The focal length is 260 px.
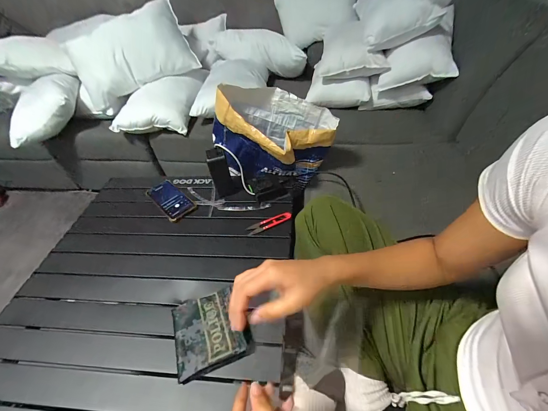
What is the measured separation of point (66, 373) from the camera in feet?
1.47

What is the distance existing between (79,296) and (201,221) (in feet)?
0.98

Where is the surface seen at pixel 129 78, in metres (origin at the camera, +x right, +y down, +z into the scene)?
(-0.610, -0.536, 1.086)

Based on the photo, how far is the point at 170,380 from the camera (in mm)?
432

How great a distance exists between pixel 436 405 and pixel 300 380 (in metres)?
0.21

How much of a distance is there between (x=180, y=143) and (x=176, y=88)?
250 millimetres

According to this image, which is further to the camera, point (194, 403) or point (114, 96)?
point (114, 96)

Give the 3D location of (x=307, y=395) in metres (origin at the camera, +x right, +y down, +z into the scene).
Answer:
(0.056, 0.316, 0.428)

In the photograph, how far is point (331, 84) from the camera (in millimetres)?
1054

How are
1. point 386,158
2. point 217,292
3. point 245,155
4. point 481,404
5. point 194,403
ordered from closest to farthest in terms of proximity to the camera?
point 481,404, point 194,403, point 217,292, point 245,155, point 386,158

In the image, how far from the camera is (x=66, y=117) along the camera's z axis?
108.0 centimetres

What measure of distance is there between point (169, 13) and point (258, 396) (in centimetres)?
131.5

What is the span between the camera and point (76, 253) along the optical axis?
63.7 cm

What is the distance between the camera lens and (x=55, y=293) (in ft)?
1.83

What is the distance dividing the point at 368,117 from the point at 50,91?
4.306 ft

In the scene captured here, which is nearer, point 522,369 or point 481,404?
point 522,369

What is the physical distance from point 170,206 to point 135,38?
2.591 ft

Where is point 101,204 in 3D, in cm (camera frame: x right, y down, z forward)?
(-49.5, -0.4, 73.8)

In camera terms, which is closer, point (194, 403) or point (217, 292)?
point (194, 403)

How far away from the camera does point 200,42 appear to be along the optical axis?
1289 millimetres

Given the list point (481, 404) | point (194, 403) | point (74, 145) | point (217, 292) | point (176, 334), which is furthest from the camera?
point (74, 145)

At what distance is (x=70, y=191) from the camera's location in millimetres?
1412

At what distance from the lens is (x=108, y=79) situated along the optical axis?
3.462ft
